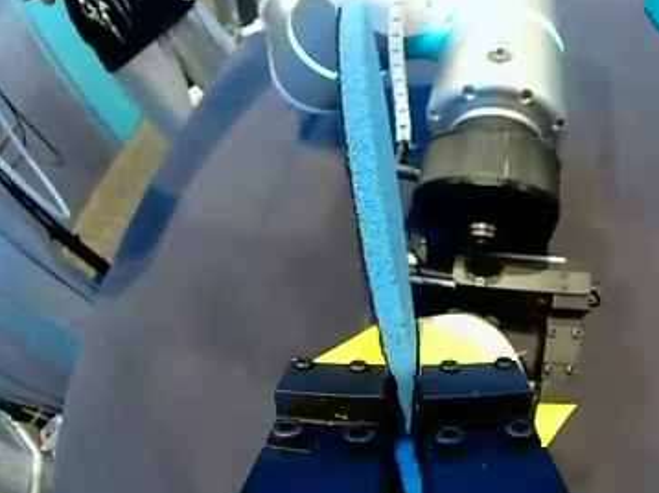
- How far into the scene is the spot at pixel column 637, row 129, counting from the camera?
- 253 millimeters
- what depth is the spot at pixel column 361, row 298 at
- 280 millimeters
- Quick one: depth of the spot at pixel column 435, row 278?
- 201 millimeters
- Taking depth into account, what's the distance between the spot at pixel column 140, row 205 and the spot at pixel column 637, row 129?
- 545 millimeters
